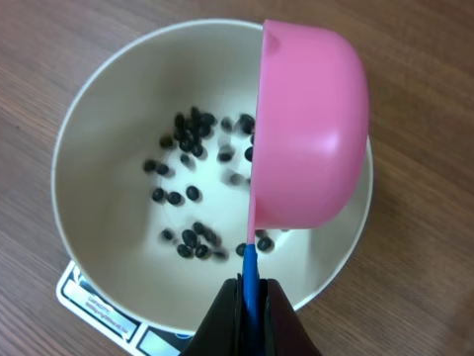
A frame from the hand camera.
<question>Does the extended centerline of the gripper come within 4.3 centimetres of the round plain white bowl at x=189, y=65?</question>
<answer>no</answer>
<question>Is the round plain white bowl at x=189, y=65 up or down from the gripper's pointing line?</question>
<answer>In gripper coordinates, the vertical direction toward the round plain white bowl at x=189, y=65 is up.</answer>
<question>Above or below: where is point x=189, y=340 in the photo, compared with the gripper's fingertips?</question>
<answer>Point x=189, y=340 appears below the gripper's fingertips in the photo.</answer>
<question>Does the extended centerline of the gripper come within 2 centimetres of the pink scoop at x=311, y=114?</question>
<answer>no</answer>
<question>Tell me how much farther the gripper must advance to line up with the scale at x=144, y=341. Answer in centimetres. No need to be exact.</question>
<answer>Estimated 9 centimetres.</answer>
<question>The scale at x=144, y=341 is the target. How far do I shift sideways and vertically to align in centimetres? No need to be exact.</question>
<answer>Move 8 centimetres left and 14 centimetres down to align with the scale at x=144, y=341.</answer>
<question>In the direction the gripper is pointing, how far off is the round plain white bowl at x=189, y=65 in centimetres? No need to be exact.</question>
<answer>About 15 centimetres, forward only.</answer>
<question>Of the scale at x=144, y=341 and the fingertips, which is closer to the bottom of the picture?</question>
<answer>The scale at x=144, y=341 is nearer the bottom of the picture than the fingertips.</answer>
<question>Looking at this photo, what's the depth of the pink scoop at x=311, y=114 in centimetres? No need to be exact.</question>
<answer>9 centimetres from the camera.</answer>
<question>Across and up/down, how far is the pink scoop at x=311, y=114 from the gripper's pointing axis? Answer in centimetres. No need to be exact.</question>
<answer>To line the gripper up with the pink scoop at x=311, y=114 in its own frame, it should move 2 centimetres right and 5 centimetres up.</answer>
